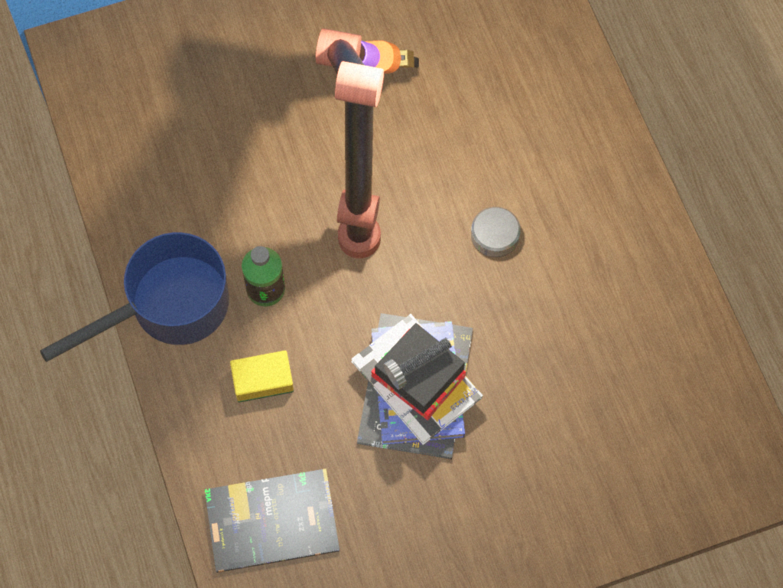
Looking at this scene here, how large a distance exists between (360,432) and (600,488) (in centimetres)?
40.7

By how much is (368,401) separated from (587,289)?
17.00 inches

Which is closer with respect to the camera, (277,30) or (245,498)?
(245,498)

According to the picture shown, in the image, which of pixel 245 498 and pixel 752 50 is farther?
pixel 752 50

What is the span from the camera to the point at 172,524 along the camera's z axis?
3.584 m

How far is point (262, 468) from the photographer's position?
2711mm

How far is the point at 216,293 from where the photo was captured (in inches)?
111.27

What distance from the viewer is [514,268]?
2851 millimetres

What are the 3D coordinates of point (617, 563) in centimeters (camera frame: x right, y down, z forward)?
(36.5, 43.4, 265.3)

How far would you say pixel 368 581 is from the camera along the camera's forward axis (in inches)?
103.93

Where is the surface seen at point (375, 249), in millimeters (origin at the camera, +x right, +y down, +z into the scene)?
(-29, -78, 2845)

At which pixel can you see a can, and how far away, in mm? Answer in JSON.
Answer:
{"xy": [495, 232], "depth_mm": 2839}

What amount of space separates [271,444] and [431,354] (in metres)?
0.317

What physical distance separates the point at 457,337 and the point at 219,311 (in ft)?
1.328

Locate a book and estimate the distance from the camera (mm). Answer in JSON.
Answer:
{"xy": [271, 521], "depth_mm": 2668}

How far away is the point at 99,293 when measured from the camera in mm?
3792

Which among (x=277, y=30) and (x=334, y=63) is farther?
(x=277, y=30)

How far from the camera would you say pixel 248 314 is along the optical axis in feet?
9.239

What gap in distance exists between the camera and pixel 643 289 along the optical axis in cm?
283.6
